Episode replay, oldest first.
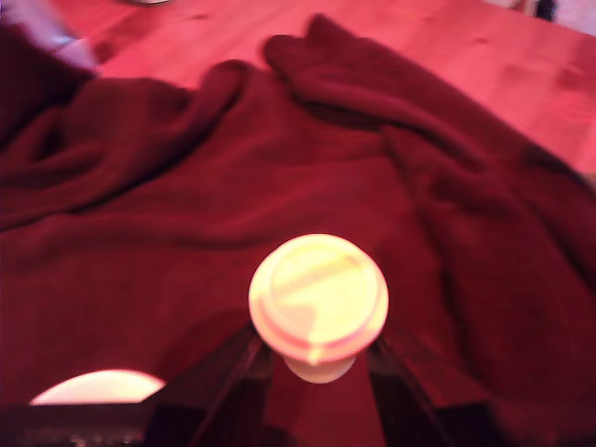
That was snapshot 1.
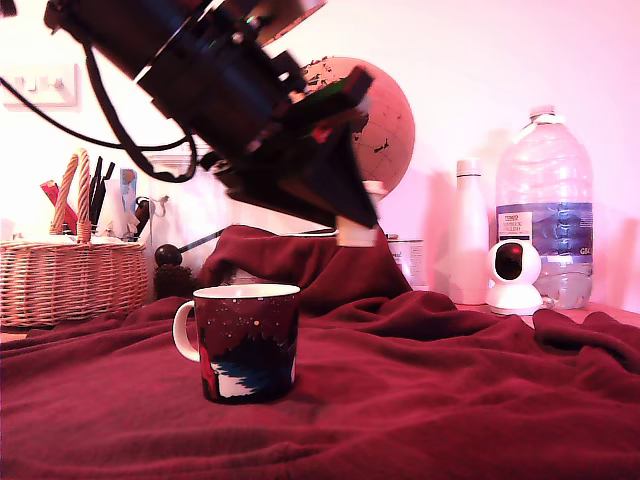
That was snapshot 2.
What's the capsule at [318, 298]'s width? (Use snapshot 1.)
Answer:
3cm
